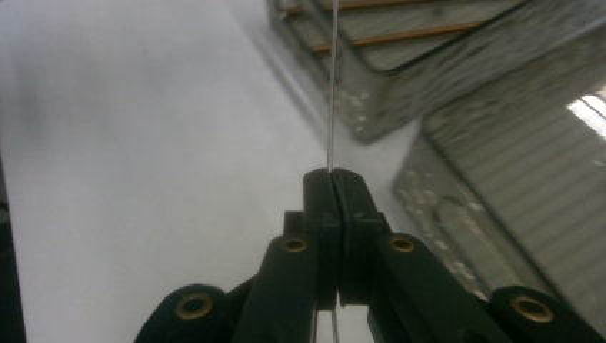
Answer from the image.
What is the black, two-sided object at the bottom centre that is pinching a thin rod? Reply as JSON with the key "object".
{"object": "gripper"}
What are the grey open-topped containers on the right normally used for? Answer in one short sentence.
They are used for holding and storing items.
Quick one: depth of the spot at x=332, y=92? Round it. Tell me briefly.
About 0.21m from the camera.
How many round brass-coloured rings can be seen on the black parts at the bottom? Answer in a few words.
Four rings
